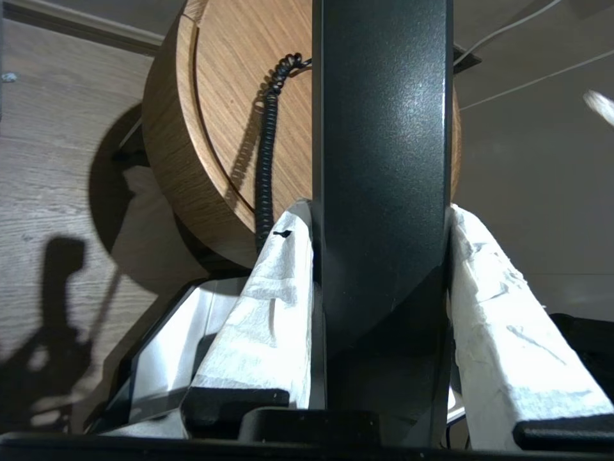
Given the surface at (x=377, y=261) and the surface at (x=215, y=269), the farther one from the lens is the surface at (x=215, y=269).
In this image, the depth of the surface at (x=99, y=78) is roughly 894 mm.
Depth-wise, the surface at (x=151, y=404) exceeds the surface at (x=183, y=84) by 269 mm.
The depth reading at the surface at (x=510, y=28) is 843 mm.
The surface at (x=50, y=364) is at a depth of 830 mm.
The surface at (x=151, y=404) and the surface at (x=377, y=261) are 688 mm apart.
